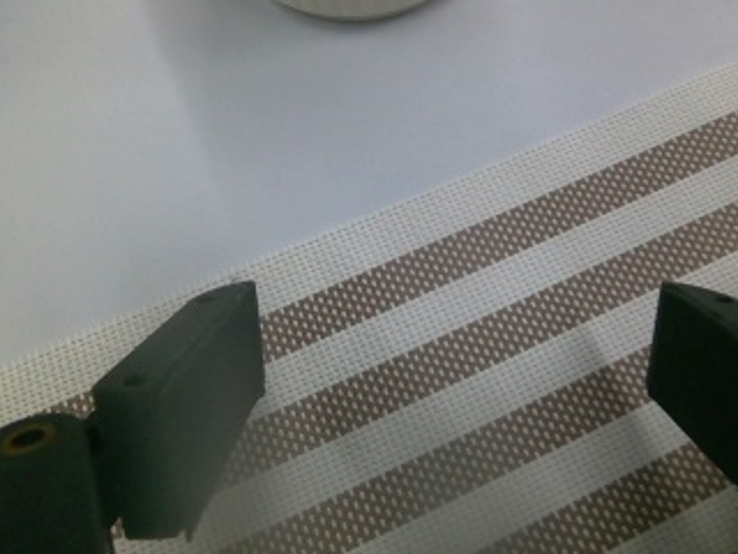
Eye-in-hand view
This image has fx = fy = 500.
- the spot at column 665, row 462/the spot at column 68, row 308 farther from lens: the spot at column 68, row 308
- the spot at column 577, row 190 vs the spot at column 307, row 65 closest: the spot at column 577, row 190
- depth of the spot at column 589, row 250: 124 millimeters
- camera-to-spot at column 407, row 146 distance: 138 millimeters
